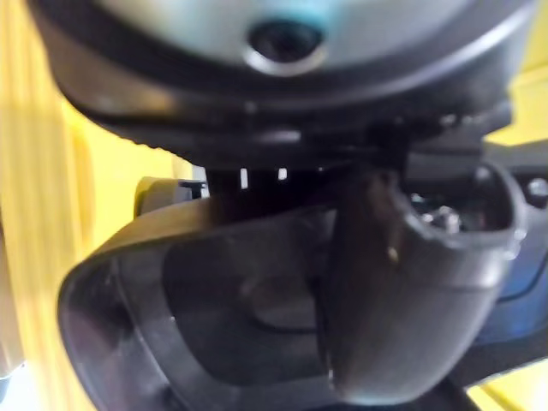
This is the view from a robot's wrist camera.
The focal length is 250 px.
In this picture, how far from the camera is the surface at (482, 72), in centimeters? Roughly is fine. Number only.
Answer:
4
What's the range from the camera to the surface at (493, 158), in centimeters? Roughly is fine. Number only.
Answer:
8
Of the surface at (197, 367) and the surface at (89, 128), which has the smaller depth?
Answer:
surface at (197, 367)
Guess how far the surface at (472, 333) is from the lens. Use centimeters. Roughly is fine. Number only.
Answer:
5
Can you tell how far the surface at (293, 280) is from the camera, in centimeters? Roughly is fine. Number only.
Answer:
11
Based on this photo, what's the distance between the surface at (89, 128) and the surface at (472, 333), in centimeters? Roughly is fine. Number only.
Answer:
24
